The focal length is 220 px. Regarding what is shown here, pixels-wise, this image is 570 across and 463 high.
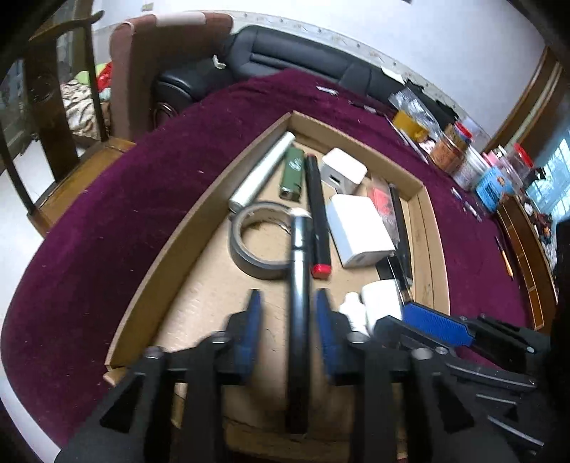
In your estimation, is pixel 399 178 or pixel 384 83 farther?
pixel 384 83

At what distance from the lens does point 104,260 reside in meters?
0.110

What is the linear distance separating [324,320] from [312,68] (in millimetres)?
1482

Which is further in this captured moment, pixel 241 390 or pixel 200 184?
pixel 200 184

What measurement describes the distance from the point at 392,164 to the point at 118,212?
0.294 m

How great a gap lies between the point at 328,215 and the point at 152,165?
0.167m

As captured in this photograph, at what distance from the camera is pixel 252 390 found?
105mm

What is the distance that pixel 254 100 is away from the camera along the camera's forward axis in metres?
0.290

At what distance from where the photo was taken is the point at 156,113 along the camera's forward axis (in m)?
0.935

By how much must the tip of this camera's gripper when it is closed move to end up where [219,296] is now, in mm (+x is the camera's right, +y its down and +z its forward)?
(-42, 1, 1)

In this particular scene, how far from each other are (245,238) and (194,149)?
115mm

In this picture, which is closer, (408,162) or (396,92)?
(408,162)

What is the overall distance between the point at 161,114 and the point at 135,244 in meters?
1.245

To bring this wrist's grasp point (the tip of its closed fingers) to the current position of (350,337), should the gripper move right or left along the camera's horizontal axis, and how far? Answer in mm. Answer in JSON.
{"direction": "right", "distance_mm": 27}

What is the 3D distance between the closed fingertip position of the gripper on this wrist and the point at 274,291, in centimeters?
1.6

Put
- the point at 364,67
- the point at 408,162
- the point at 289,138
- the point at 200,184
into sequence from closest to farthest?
the point at 200,184 → the point at 289,138 → the point at 408,162 → the point at 364,67

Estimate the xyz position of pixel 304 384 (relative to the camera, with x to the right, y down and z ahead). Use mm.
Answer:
(10, 83, 107)

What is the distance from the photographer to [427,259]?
0.629 feet

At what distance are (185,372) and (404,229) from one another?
22.7 cm

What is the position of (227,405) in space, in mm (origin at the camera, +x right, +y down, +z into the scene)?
(-34, 94, 96)

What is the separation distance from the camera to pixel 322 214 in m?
0.178

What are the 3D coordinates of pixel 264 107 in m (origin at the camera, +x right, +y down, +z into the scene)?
(-0.033, -0.201, 0.286)

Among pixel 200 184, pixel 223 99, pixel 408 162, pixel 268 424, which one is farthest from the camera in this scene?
pixel 408 162

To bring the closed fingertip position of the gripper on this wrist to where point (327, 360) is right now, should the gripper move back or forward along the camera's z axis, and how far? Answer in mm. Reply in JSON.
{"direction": "back", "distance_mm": 54}

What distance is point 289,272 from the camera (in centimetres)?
14.2

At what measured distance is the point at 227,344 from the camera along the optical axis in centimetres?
7.7

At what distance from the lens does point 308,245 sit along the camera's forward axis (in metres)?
0.150
